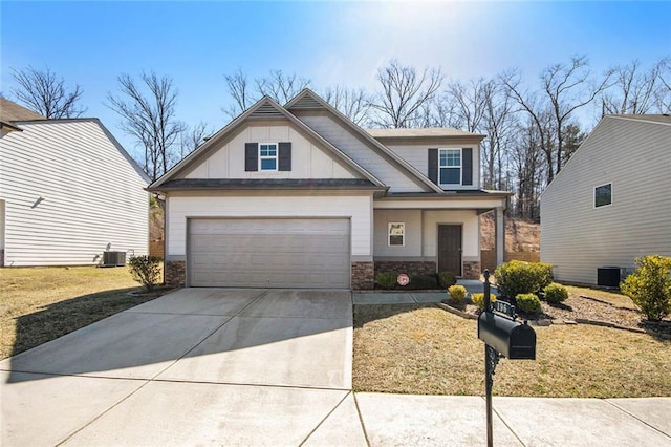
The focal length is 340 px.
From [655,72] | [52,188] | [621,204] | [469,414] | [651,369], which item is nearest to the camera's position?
[469,414]

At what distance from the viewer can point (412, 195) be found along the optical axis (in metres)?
12.0

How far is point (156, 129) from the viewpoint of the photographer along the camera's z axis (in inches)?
1219

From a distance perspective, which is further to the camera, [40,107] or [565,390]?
[40,107]

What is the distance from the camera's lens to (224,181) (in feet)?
36.4

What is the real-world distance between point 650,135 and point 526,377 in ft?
39.6

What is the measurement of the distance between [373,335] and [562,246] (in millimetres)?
14364

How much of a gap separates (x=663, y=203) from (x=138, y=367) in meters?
15.2

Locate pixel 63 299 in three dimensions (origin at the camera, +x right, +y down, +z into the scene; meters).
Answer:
(-7.04, 1.97, 8.91)

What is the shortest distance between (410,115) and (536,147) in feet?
40.5

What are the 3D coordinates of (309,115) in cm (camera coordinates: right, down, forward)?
(-101, -424, 1359)

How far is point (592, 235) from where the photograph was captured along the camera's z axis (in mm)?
14398

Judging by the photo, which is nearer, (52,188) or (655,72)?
(52,188)

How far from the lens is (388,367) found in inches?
191

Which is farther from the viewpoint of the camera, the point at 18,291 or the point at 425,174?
the point at 425,174

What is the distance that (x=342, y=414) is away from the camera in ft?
12.0

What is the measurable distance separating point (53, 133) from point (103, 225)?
199 inches

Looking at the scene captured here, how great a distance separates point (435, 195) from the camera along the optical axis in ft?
38.8

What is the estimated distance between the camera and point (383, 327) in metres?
6.71

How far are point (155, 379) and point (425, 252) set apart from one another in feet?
35.9

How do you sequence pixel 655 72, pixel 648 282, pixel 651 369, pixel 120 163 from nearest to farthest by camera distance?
pixel 651 369 < pixel 648 282 < pixel 120 163 < pixel 655 72

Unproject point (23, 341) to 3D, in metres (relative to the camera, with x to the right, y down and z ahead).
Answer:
(-5.21, 1.97, 5.75)

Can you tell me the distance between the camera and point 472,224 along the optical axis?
14.0m
